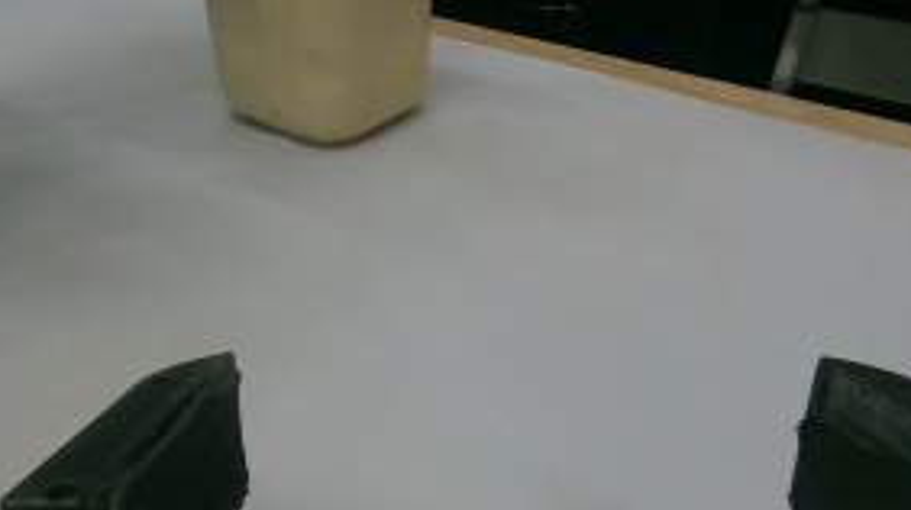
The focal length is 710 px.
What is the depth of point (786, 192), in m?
0.309
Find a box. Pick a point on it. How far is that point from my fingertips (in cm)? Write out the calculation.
Where the fingertips would meet: at (503, 398), depth ≈ 11.2 cm
Box: at (321, 53), depth ≈ 29.3 cm
Forward = object depth − fingertip depth = 29.3 − 11.2 = 18.1 cm
Right of the fingertips ≈ -6.2 cm
Down from the fingertips ≈ -13.4 cm
Total distance = √(forward² + right² + down²) = √(18.1² + (-6.2)² + (-13.4)²) = 23.4 cm
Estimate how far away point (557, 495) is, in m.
0.179
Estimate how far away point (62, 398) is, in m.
0.200
